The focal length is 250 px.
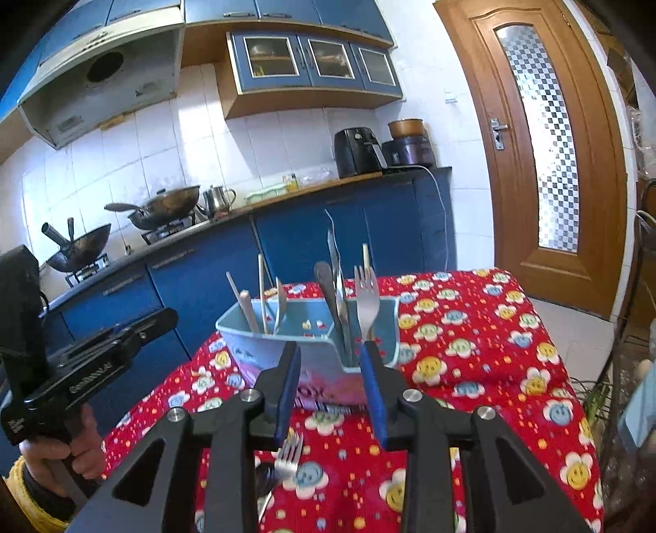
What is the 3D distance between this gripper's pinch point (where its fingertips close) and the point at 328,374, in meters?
0.10

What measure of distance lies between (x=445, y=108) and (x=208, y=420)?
1.70 m

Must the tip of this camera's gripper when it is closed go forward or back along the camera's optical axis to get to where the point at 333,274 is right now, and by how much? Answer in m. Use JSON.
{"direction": "forward", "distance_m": 0.120}

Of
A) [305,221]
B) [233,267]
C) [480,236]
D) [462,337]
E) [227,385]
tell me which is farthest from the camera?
[480,236]

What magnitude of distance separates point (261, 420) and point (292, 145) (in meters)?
1.50

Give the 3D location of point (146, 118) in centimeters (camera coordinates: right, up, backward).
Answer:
(-92.3, 84.3, -80.4)

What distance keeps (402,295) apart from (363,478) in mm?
326

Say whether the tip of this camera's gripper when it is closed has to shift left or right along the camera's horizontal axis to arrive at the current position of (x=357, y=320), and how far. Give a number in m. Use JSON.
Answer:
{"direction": "right", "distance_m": 0.028}

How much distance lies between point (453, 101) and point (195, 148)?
1.47 metres

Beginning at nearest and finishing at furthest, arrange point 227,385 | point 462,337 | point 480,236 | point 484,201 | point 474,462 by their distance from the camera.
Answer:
point 474,462
point 462,337
point 227,385
point 484,201
point 480,236

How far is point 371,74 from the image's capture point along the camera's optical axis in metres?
1.11

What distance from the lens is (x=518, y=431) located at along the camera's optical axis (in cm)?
15.0

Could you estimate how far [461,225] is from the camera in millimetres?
1436

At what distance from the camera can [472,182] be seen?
49.03 inches

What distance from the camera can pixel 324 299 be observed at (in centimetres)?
26.1

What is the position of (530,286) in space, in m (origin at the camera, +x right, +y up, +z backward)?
(1.184, -0.009, -1.129)

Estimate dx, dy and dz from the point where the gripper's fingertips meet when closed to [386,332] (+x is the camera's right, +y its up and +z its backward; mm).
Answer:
(57, -12, -123)

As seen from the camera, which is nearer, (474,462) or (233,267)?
(474,462)

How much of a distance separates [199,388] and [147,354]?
0.54 meters

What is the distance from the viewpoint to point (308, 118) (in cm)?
129.4

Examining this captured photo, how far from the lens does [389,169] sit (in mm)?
1238

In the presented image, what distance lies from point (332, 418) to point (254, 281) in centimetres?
66.7

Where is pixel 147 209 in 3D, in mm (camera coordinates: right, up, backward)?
(-635, 263, -685)

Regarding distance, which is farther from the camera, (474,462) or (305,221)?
(305,221)

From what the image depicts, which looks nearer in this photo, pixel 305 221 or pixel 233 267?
pixel 233 267

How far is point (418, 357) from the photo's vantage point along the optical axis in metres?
0.29

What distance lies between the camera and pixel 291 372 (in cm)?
9.7
